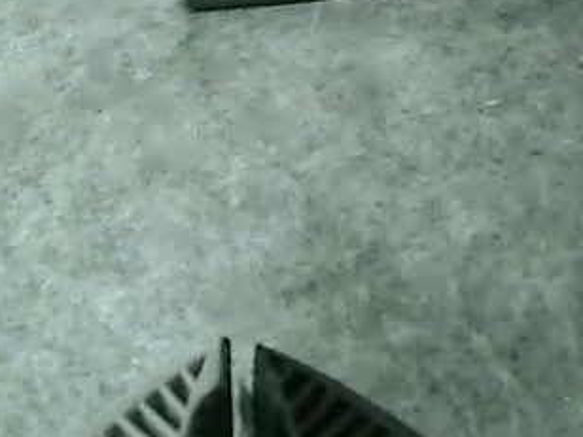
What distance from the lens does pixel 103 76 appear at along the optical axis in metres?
0.19

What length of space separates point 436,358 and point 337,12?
0.08 metres

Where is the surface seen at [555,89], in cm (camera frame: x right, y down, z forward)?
(5.4, -2.6, 17.2)

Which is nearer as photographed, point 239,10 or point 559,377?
point 559,377

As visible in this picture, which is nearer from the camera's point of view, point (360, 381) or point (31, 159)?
point (360, 381)

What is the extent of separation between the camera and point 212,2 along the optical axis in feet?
0.63

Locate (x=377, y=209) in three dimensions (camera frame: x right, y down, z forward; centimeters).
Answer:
(1.8, -0.2, 17.3)

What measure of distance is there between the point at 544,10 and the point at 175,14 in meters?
0.08

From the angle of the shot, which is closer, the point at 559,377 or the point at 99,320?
the point at 559,377

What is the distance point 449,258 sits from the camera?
0.550 ft

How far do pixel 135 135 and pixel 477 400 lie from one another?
0.09 metres

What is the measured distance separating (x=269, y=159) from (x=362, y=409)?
0.277 feet

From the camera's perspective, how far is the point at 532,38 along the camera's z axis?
0.576ft

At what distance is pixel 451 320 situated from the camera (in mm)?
164

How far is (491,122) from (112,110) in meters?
0.08

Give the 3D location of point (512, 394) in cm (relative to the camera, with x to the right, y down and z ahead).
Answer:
(4.1, 3.3, 15.9)

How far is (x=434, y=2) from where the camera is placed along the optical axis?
18.2 centimetres

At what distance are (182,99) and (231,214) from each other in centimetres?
2.9

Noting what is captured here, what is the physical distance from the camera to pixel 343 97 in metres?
0.18

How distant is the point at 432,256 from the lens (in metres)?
0.17

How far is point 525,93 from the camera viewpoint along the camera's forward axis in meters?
0.17
